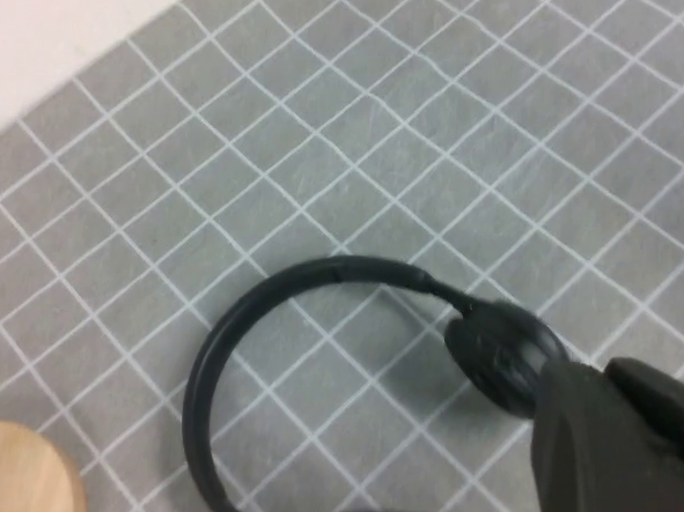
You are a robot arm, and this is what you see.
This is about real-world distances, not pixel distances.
(1) Can you measure pixel [10, 430] to pixel [51, 269]?
Solution: Approx. 112 millimetres.
(2) Let me check the distance from pixel [195, 431] to pixel [368, 17].
Solution: Approx. 335 millimetres.
(3) Guess how far pixel [195, 431] is from the lens.
Solution: Approx. 388 millimetres.
(4) how far away is pixel [51, 269] from the camera in this shot
Solution: Approx. 460 millimetres.
(5) Compared with pixel [130, 69], is pixel [10, 430] farther from the camera?
Solution: No.
